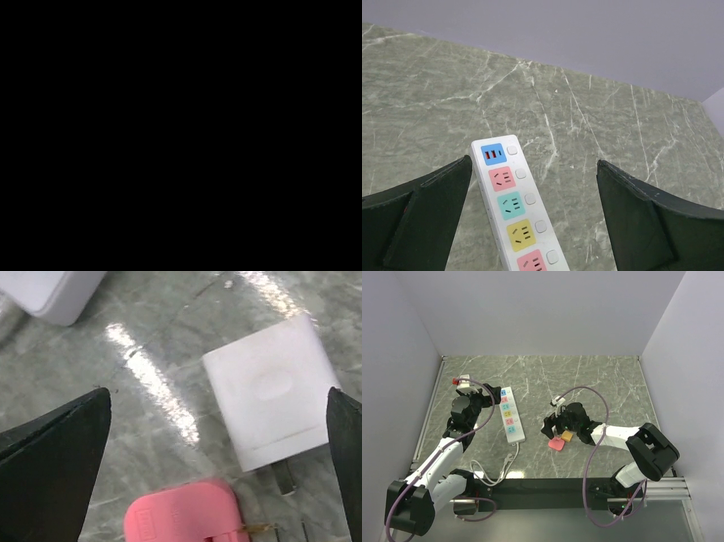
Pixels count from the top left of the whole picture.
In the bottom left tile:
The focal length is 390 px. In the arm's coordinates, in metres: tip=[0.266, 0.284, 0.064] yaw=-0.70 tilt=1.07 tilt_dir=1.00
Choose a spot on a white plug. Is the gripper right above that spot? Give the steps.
White plug: at (271, 390)
Spot straight below the gripper: (230, 401)
Offset right in the picture: about 0.019 m
Offset up in the picture: about 0.004 m
Picture right, in the arm's axes = (cos(yaw), sin(yaw)) = (cos(-0.70), sin(-0.70)) = (0.765, -0.644)
Picture up, in the arm's axes = (-sin(yaw), cos(yaw)) = (0.644, 0.765)
Move = offset right * picture right + offset up * picture up = 0.019 * (0.765, -0.644) + 0.004 * (0.644, 0.765) = (0.017, -0.009) m
Goal = tip + move = (0.266, 0.284) + (0.017, -0.009) = (0.283, 0.275) m
Distance to move = sqrt(0.017^2 + (-0.009)^2) = 0.019 m
Lined up (within 0.02 m)? 0.019 < 0.02, so yes
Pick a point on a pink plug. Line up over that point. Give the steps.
Pink plug: at (188, 539)
Spot straight below the gripper: (230, 401)
Offset right in the picture: about -0.025 m
Offset up in the picture: about -0.064 m
Picture right, in the arm's axes = (cos(yaw), sin(yaw)) = (cos(-0.70), sin(-0.70)) = (0.765, -0.644)
Picture up, in the arm's axes = (-sin(yaw), cos(yaw)) = (0.644, 0.765)
Move = offset right * picture right + offset up * picture up = -0.025 * (0.765, -0.644) + (-0.064) * (0.644, 0.765) = (-0.060, -0.033) m
Goal = tip + move = (0.266, 0.284) + (-0.060, -0.033) = (0.206, 0.251) m
Distance to move = sqrt((-0.060)^2 + (-0.033)^2) = 0.068 m
Already lined up (within 0.02 m)? 0.068 >= 0.02, so no
